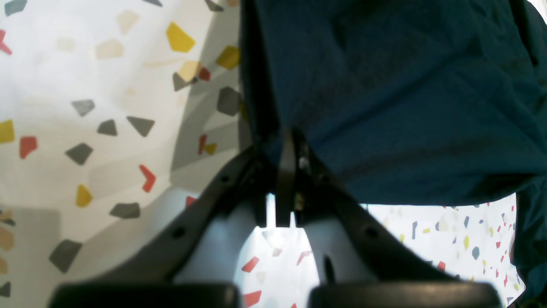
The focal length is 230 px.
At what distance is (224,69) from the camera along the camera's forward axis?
0.120 meters

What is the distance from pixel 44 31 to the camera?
88 mm

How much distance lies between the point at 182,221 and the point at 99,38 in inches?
3.43

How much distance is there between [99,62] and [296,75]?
0.307ft

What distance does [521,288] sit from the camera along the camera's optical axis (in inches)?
12.08

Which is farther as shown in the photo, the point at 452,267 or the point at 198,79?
the point at 452,267

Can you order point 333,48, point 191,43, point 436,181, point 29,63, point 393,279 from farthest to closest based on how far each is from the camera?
1. point 436,181
2. point 333,48
3. point 191,43
4. point 29,63
5. point 393,279

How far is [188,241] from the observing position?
0.198ft

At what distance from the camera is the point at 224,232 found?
7.8cm

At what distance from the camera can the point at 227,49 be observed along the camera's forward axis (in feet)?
0.396

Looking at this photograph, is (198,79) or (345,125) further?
(345,125)

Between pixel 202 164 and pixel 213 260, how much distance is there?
5.5 centimetres

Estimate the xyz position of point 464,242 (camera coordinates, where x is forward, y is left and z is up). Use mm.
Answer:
(232, -188, -87)

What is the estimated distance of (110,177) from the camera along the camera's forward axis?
97 mm

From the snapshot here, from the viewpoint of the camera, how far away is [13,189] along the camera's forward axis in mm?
83

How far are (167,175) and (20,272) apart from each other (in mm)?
61

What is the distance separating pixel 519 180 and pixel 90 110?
368 mm

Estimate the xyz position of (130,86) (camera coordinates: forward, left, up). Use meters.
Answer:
(0.101, 0.064, 0.031)

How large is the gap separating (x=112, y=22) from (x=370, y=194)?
17.2 cm

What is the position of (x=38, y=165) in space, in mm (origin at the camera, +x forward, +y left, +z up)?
(87, 91, -4)

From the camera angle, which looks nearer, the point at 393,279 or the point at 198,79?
the point at 393,279

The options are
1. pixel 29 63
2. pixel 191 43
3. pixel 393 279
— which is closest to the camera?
pixel 393 279

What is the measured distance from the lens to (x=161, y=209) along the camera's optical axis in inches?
4.18
